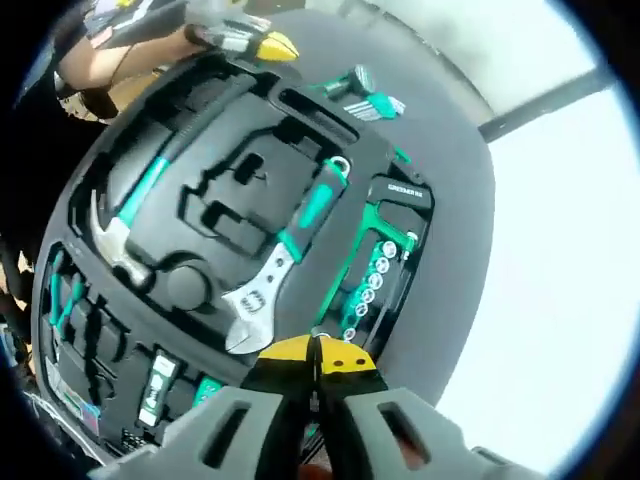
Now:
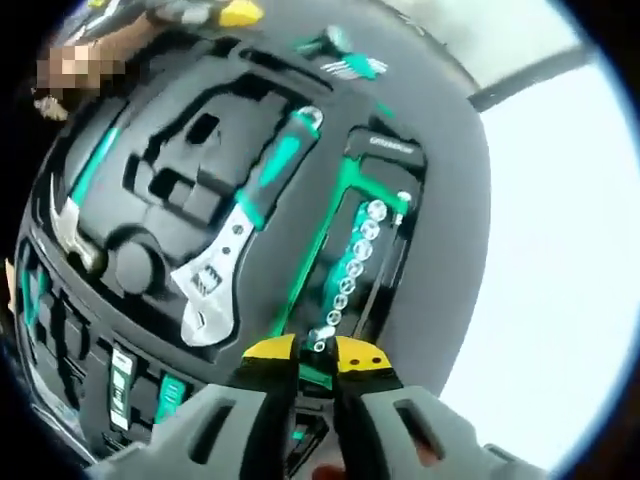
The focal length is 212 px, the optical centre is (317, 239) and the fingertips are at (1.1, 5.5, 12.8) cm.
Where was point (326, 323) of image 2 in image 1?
[343, 338]
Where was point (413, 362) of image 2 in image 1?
[411, 373]
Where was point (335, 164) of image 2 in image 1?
[359, 209]
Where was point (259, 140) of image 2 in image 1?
[298, 185]
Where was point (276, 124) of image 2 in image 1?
[313, 171]
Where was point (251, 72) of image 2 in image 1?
[291, 117]
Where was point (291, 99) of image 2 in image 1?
[324, 145]
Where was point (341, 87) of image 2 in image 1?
[366, 134]
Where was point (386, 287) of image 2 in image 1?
[391, 311]
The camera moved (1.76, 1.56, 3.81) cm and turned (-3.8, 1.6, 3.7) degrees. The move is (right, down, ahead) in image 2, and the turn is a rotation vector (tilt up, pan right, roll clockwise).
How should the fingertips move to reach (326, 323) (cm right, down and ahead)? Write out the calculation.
Match in image 1: (343, 338)
Lens distortion: too large to triangulate
Depth ≈ 14.5 cm
Right of the camera ≈ 0.6 cm
Down from the camera ≈ 6.2 cm
From the fingertips = (right, down, depth) - fingertips = (0.6, 6.2, 14.5) - (1.1, 5.5, 12.8) = (-0.5, 0.7, 1.7) cm
Between the fingers? no
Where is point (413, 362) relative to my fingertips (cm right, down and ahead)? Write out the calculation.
Match in image 1: (411, 373)
Lens distortion: too large to triangulate
Depth ≈ 20.7 cm
Right of the camera ≈ 11.7 cm
Down from the camera ≈ 15.1 cm
From the fingertips = (right, down, depth) - fingertips = (11.7, 15.1, 20.7) - (1.1, 5.5, 12.8) = (10.6, 9.6, 7.9) cm
Between the fingers? no
